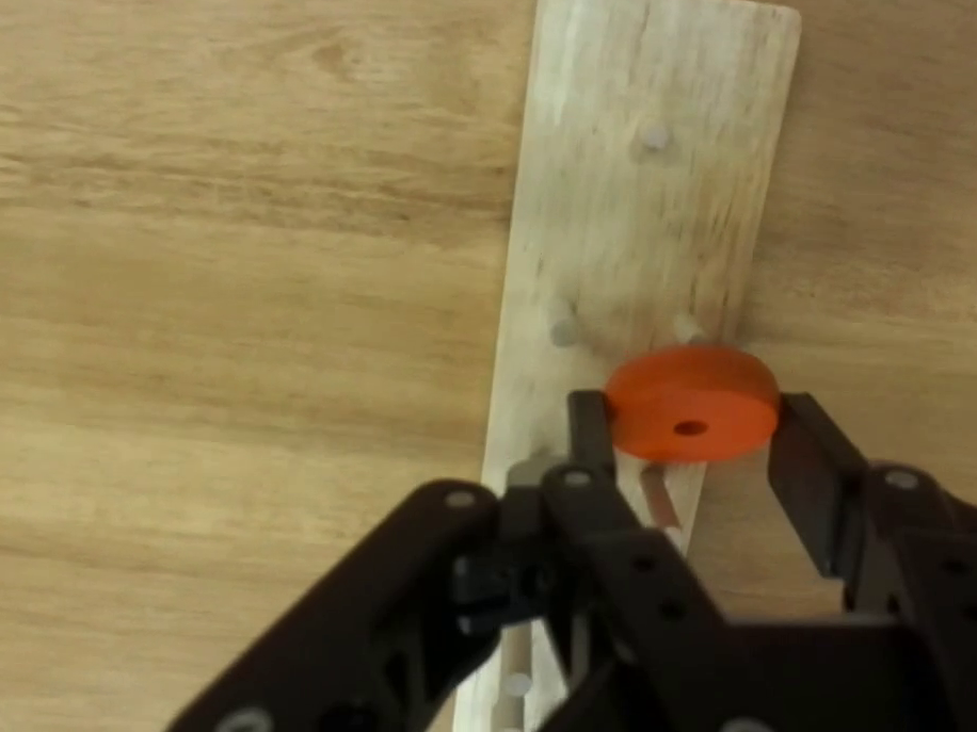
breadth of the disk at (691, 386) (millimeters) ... 34
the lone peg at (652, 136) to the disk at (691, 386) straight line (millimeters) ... 59
